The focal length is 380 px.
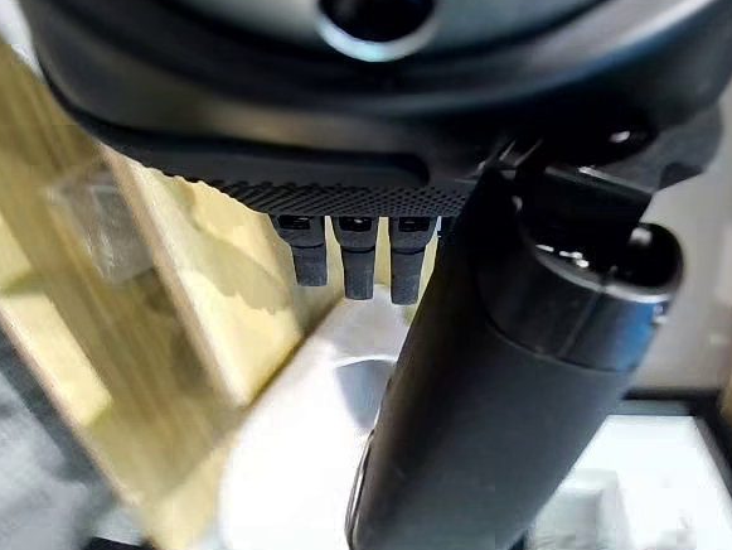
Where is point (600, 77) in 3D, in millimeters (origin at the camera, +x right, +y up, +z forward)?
(29, 25, 47)

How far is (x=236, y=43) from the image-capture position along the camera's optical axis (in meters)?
0.050

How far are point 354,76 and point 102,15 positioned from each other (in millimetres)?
30

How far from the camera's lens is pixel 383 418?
0.256 feet

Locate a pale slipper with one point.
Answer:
(305, 469)

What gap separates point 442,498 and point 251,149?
70 mm

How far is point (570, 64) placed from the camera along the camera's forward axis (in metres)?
0.046

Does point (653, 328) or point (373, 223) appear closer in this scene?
point (653, 328)

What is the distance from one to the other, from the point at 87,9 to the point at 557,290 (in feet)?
0.219

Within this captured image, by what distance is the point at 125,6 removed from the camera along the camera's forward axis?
0.157 feet

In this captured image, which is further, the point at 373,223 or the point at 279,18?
the point at 373,223

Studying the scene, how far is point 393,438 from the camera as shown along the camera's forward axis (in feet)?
0.239

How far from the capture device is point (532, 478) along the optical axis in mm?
64

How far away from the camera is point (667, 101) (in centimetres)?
4.7

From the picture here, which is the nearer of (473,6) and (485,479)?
(473,6)

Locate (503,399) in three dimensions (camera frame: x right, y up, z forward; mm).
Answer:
(22, -20, 59)

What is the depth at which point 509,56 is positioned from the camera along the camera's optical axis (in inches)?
1.83

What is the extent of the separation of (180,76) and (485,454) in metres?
0.073
